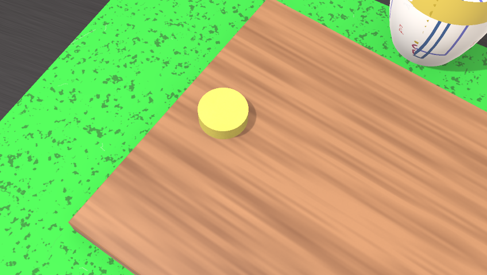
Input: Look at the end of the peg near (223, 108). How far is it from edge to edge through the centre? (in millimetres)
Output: 29
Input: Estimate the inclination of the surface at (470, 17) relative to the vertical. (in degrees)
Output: 2
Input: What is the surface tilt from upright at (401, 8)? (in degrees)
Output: 5
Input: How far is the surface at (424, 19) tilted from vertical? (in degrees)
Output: 4
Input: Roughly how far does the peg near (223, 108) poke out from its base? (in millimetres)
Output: 10
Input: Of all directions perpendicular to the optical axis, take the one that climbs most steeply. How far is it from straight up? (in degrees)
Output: 62
